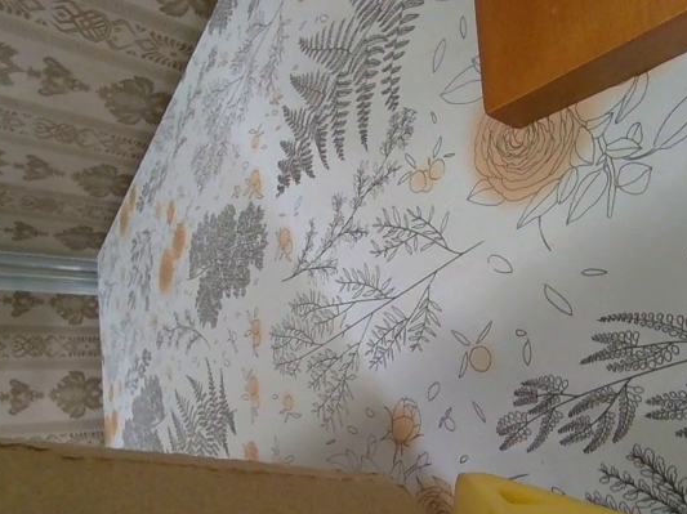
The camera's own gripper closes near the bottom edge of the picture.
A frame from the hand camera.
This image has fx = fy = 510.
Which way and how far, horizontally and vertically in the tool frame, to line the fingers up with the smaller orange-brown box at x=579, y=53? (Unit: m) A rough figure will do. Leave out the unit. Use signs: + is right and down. [0.07, -0.08]
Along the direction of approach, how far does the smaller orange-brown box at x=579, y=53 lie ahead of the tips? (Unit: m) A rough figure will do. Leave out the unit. 0.08
